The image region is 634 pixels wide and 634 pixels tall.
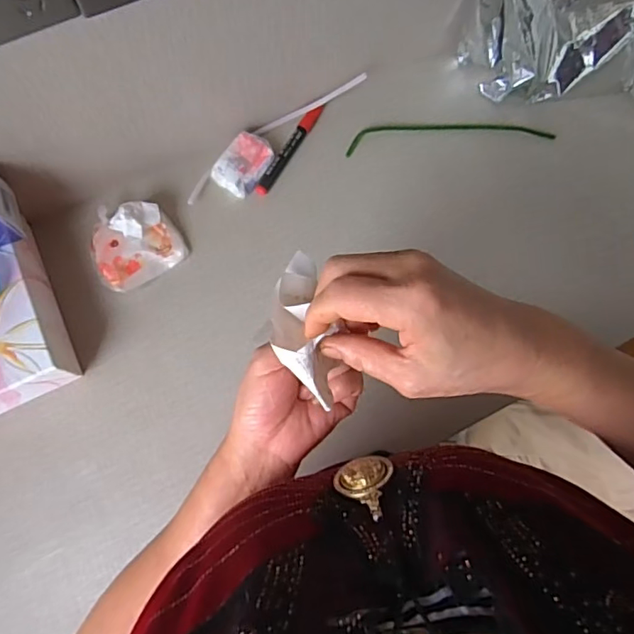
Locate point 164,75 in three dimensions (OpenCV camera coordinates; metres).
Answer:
(-0.153, -0.242, 0.507)

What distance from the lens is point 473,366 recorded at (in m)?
0.277

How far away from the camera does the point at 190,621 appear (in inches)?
10.20

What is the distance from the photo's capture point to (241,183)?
0.624 m

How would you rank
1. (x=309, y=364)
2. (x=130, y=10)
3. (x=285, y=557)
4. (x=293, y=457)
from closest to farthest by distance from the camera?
1. (x=285, y=557)
2. (x=309, y=364)
3. (x=293, y=457)
4. (x=130, y=10)

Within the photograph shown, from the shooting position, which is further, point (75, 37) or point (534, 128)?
point (534, 128)

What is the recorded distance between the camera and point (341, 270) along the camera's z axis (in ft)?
0.934

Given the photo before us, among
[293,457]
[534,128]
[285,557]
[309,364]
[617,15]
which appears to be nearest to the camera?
[285,557]

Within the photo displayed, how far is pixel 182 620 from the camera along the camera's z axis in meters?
0.262

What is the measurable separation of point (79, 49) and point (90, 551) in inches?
18.94

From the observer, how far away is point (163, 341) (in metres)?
0.611

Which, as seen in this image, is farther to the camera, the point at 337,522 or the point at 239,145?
the point at 239,145

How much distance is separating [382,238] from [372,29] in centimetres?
24.6

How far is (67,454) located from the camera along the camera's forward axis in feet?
1.881

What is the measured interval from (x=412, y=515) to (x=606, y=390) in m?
0.126

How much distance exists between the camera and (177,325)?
2.014ft

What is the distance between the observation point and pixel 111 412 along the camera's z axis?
0.589 metres

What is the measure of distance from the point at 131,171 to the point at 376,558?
52.1cm

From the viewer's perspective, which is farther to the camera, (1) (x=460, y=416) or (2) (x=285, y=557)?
(1) (x=460, y=416)

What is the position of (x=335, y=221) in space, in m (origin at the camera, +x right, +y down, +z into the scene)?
(0.023, -0.119, 0.646)

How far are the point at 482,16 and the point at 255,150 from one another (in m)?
0.311

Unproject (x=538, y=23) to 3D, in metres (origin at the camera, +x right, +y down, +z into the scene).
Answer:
(0.249, -0.331, 0.570)

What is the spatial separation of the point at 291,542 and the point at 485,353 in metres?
0.139
